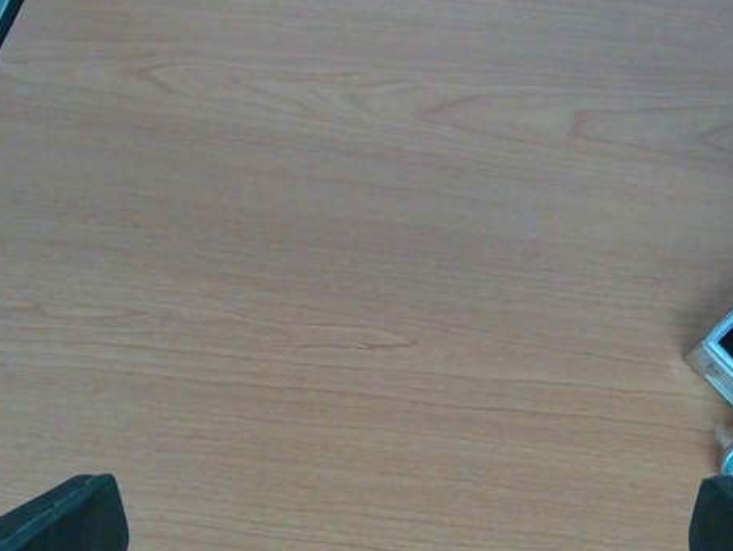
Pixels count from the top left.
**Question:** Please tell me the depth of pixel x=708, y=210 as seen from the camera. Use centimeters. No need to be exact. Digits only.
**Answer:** 40

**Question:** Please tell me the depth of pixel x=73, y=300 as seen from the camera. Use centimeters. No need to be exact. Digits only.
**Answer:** 38

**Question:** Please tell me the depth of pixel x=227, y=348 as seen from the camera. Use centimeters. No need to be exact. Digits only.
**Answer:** 37

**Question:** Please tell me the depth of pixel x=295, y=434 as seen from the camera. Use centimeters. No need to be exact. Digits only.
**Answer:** 35

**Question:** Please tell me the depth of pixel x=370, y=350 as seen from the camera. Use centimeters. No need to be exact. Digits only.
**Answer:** 37

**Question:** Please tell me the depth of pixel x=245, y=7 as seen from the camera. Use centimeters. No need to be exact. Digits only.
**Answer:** 48

